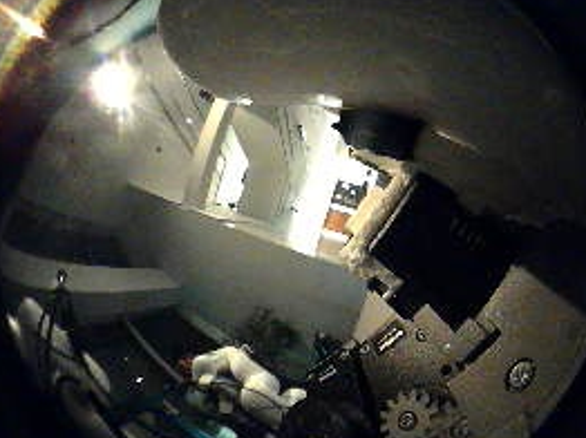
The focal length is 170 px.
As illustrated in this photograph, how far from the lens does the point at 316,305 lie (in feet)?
6.47

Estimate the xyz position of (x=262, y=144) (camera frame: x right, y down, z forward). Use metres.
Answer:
(-0.603, -1.473, 3.163)

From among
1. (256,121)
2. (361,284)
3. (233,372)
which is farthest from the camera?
(256,121)

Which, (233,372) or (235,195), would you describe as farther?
(235,195)

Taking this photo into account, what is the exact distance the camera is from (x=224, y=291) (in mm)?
2270

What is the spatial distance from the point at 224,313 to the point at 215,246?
3.423 ft

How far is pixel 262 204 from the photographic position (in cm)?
336.8

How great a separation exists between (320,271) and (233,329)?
5.463 feet

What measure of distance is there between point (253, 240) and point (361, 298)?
1566 millimetres

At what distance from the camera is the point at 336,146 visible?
397.3 cm

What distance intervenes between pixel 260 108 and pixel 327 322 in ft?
12.55

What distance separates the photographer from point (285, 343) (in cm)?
202.6

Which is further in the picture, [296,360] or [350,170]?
[350,170]

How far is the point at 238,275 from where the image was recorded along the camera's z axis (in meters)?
2.23

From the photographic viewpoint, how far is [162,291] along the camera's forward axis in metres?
2.18

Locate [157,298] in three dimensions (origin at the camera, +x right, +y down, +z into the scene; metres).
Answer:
(-2.207, 1.232, 2.104)

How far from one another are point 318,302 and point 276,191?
220.2 cm

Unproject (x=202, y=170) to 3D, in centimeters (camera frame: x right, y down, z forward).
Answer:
(-138.8, -74.4, 238.3)

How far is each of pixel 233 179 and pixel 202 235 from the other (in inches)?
71.47

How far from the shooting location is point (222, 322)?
7.440 feet

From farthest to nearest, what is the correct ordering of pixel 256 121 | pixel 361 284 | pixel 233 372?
pixel 256 121 > pixel 361 284 > pixel 233 372

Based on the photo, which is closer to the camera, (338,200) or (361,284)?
(361,284)

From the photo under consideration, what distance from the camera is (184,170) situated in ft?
11.33
